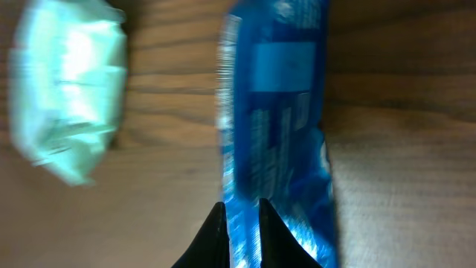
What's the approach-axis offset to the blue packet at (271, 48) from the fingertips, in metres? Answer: 0.023 metres
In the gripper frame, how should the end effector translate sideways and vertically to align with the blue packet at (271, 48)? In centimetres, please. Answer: Right 1.3 centimetres; up 6.2 centimetres
